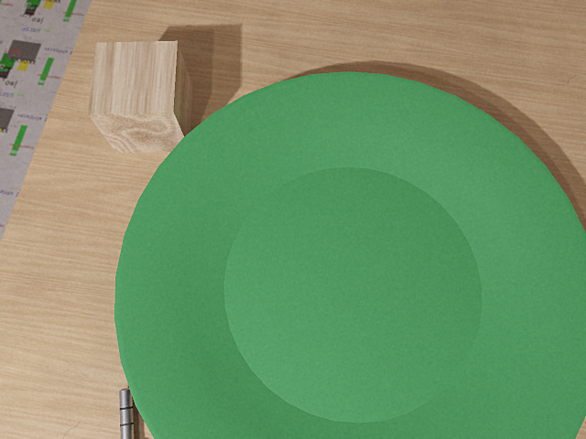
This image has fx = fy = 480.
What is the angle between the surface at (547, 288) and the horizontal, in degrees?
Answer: 26 deg.
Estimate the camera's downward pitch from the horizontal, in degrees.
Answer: 71 deg.
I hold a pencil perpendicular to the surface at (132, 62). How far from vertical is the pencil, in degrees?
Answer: 0 deg.
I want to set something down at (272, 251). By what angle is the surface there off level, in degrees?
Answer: 0 deg.
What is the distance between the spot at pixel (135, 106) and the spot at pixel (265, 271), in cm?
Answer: 11.1 cm.
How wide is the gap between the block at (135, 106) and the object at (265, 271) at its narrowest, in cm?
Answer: 0.4 cm.
